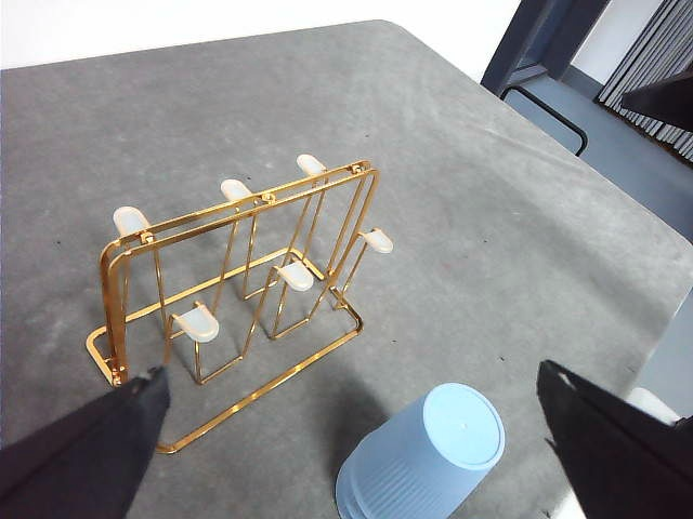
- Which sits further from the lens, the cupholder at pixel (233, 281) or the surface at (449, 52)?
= surface at (449, 52)
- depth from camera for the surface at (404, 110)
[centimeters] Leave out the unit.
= 86.1
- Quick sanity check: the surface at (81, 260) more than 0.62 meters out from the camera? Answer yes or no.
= no
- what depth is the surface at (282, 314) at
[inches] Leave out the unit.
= 20.0
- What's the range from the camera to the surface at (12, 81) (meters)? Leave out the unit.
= 0.610
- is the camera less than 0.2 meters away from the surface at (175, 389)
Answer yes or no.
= no
